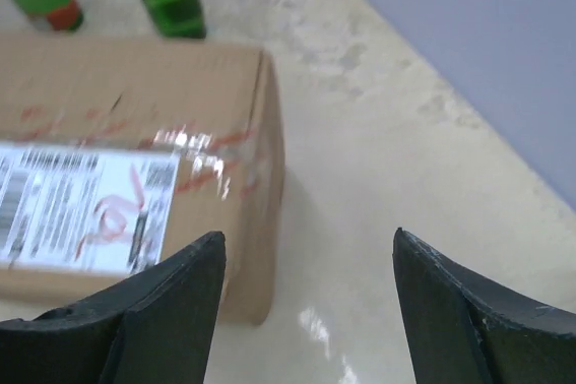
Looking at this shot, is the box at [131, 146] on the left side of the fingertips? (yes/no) yes
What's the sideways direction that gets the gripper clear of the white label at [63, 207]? right
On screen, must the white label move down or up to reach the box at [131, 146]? up
